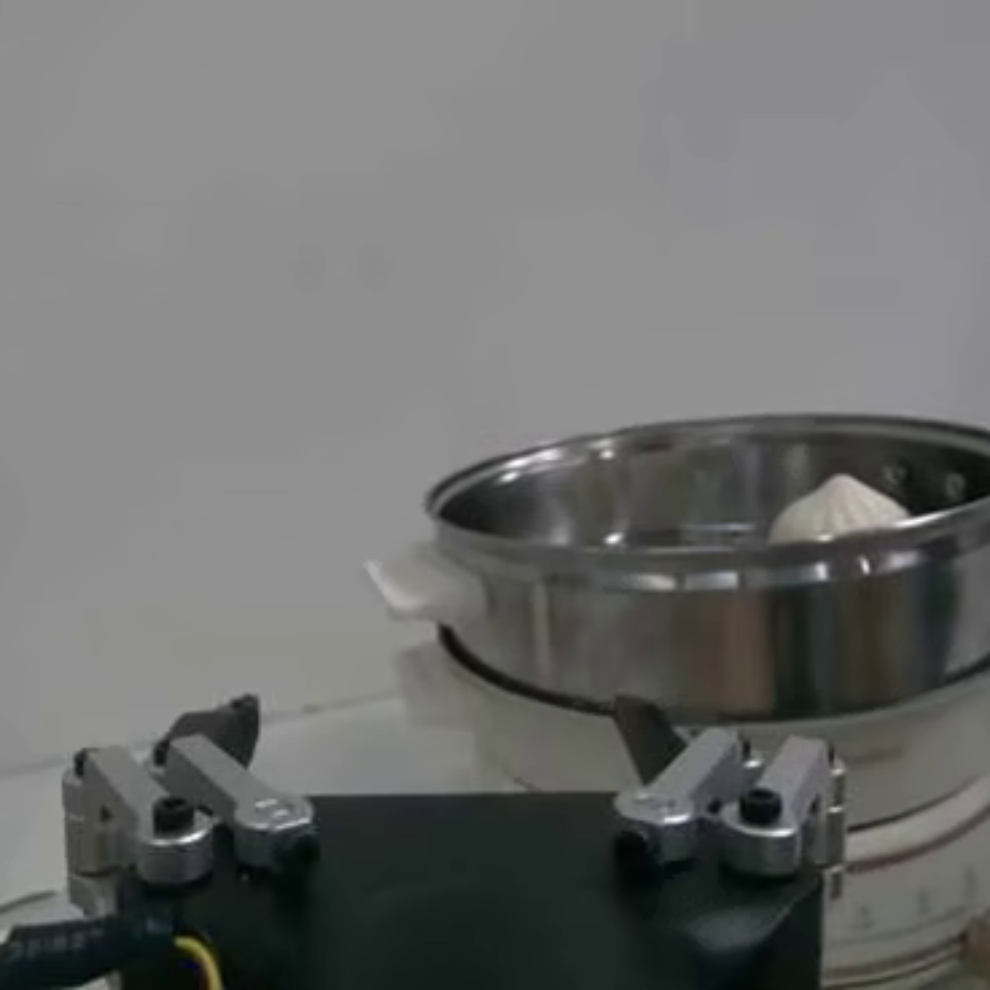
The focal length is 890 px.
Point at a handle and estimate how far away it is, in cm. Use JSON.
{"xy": [429, 593], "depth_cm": 41.6}
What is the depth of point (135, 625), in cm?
72.0
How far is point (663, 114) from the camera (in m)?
0.71
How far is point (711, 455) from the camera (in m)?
0.56
